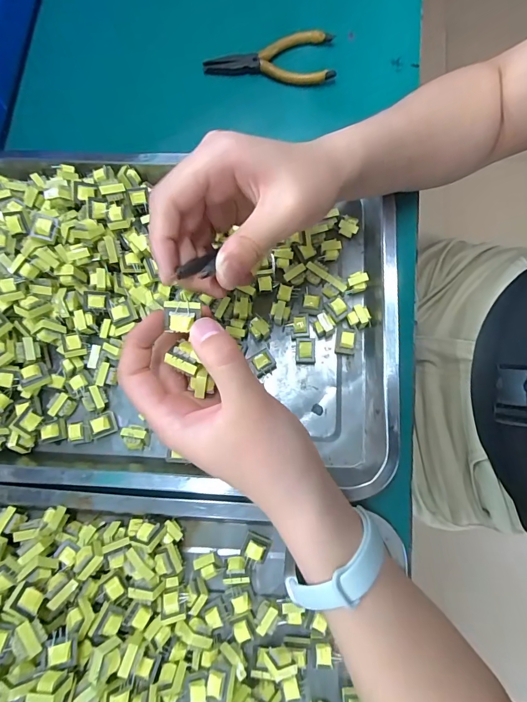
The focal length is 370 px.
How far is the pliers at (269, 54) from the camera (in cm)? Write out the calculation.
Opposite edges: (203, 70), (333, 36)
Actual size parallel to the image plane ~ 13.5 cm
Apparent size = sqrt((333 - 203)**2 + (70 - 36)**2) = 134 px
Distance from the camera = focal length * actual size / apparent size = 370 * 13.5 / 134 = 37.3 cm
